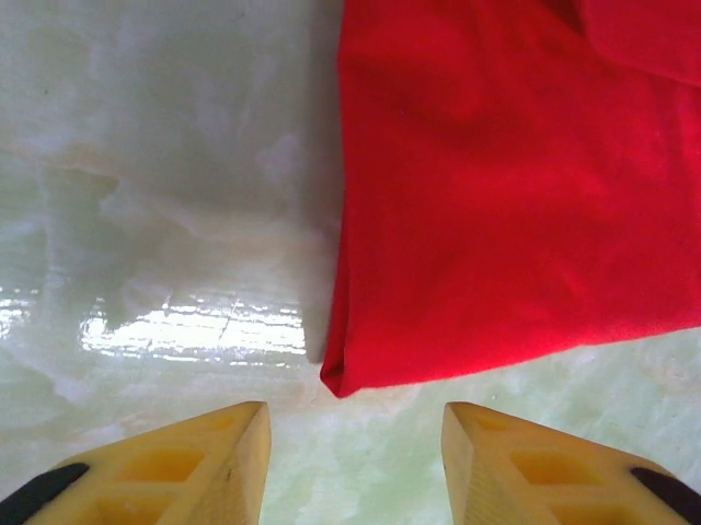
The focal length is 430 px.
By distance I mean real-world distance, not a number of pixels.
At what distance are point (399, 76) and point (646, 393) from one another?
0.790 feet

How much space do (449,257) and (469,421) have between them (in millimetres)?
70

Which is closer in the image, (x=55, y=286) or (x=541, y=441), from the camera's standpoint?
(x=541, y=441)

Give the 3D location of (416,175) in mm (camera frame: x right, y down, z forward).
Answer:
(20, -26, 131)

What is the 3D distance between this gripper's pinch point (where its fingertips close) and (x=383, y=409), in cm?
7.8

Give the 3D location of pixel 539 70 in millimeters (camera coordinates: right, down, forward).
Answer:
(62, -63, 140)

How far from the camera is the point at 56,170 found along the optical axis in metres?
0.10

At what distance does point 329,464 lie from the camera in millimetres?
164

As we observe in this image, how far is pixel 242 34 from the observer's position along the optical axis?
0.347 ft

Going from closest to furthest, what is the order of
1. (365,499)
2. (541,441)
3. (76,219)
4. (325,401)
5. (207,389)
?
1. (541,441)
2. (76,219)
3. (207,389)
4. (325,401)
5. (365,499)

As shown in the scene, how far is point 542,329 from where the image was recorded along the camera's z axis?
0.16m

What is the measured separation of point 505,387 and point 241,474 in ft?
0.49

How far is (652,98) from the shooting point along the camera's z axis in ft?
0.52

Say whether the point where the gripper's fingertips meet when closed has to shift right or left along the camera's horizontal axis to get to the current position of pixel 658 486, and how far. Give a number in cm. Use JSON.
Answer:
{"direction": "right", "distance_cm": 4.2}

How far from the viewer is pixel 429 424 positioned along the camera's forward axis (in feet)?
0.59

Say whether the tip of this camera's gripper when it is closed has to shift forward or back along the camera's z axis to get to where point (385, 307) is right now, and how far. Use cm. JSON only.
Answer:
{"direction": "forward", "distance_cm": 4.1}

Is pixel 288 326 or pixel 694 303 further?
pixel 694 303

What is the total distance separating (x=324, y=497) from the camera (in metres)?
0.17

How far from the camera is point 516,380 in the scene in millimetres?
194

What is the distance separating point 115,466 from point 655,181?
20.0 cm

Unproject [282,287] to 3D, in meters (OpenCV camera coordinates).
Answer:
(-0.021, 0.008, 0.132)

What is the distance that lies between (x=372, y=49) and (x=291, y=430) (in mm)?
126

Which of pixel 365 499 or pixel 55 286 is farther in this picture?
pixel 365 499

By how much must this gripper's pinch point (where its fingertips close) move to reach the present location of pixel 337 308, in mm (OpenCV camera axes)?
(-5, -14, 46)

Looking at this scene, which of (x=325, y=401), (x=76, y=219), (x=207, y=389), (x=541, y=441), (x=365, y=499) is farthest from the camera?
(x=365, y=499)

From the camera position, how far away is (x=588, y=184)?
0.516ft

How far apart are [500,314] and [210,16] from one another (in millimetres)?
125
